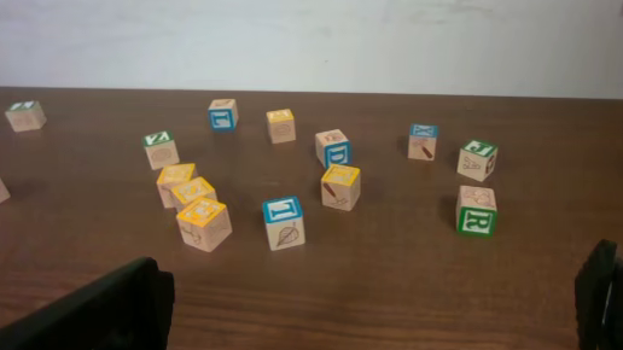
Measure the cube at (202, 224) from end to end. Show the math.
Real span ≈ 4.6 cm
Edges: (185, 242), (223, 204)
Span in pixels = √((223 - 185)² + (242 - 204)²) = 54 px
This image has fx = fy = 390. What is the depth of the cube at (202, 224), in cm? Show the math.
Depth = focal length · real span / span in pixels = 390 · 4.6 / 54 = 33.2 cm
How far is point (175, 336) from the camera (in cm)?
26.7
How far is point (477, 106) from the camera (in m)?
0.59
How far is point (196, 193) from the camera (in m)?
0.36
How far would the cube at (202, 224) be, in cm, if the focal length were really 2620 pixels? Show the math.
Depth = focal length · real span / span in pixels = 2620 · 4.6 / 54 = 223.2 cm
